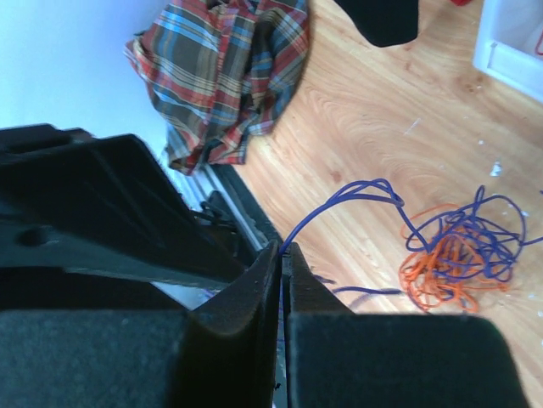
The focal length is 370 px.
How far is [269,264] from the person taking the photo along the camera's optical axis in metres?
0.11

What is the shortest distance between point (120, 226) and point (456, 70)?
12.92 inches

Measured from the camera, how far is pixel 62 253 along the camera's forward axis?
0.398 ft

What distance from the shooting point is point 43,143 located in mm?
143

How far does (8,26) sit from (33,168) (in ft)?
1.78

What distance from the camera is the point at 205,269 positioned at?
150 mm

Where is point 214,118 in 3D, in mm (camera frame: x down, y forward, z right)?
(-123, 531, -81)

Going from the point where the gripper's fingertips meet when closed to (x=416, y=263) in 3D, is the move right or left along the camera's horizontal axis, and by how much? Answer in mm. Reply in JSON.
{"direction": "right", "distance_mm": 124}

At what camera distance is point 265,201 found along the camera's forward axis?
52.2 cm

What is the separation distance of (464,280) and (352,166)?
6.71 inches

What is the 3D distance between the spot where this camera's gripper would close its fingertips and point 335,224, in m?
0.28

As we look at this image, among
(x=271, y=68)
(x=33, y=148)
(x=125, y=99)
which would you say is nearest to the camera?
(x=33, y=148)

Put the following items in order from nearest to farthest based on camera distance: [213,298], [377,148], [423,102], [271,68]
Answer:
[213,298], [423,102], [377,148], [271,68]

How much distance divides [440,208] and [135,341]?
344 mm

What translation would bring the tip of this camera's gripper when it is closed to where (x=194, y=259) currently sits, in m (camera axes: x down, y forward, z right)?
(0.004, 0.000, -0.036)

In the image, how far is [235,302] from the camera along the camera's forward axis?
85mm

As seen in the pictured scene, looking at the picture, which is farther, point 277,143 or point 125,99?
point 125,99

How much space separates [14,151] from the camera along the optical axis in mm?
132

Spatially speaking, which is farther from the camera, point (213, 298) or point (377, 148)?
point (377, 148)

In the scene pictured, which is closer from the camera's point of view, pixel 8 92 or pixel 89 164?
pixel 89 164

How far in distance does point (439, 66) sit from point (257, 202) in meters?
0.30

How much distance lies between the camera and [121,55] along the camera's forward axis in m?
0.61

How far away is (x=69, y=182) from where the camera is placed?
136 mm

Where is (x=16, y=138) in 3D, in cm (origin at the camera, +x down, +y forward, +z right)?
(-2.4, 13.8, -9.2)

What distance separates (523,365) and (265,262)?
27.5 centimetres

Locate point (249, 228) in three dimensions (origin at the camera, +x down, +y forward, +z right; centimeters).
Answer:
(3.5, 54.1, -3.1)

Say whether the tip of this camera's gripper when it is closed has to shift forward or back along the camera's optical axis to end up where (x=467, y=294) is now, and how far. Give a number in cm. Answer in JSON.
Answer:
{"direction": "forward", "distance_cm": 15.7}
